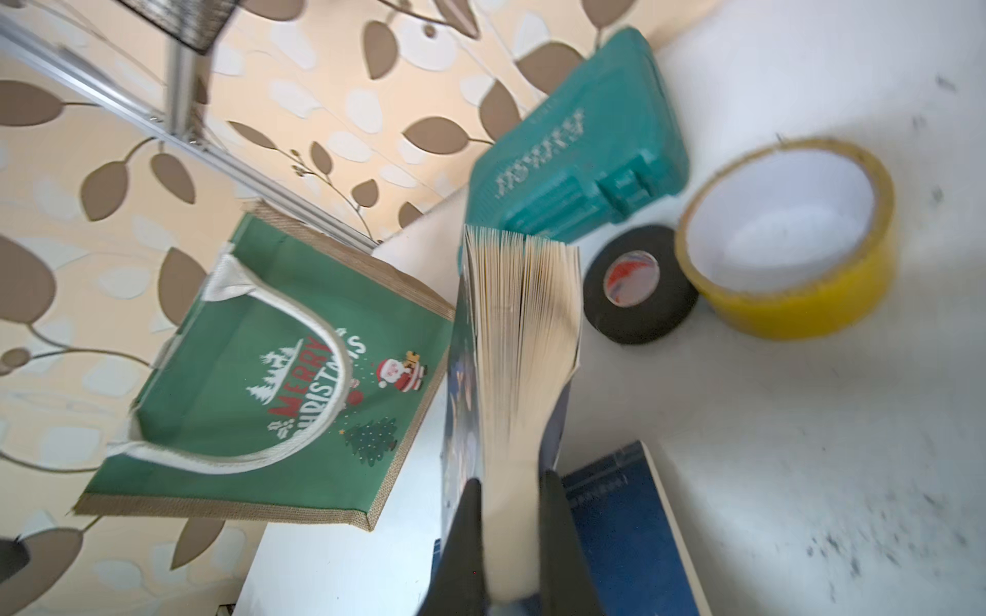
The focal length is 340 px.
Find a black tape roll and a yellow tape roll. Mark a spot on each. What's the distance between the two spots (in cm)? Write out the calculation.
Black tape roll: pixel (635, 287), depth ≈ 25.7 cm
Yellow tape roll: pixel (789, 299), depth ≈ 15.9 cm
Gap in the image plane ≈ 3.4 cm
Depth gap = 25.7 − 15.9 = 9.8 cm
Total distance = √(gap in the image plane² + depth gap²) = √(3.4² + 9.8²) = 10.4 cm
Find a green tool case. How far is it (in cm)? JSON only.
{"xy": [576, 154], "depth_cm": 31.1}
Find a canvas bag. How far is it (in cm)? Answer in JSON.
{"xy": [256, 384], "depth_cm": 31.6}
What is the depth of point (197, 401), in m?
0.29
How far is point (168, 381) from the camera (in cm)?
27.3
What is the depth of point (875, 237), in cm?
14.5
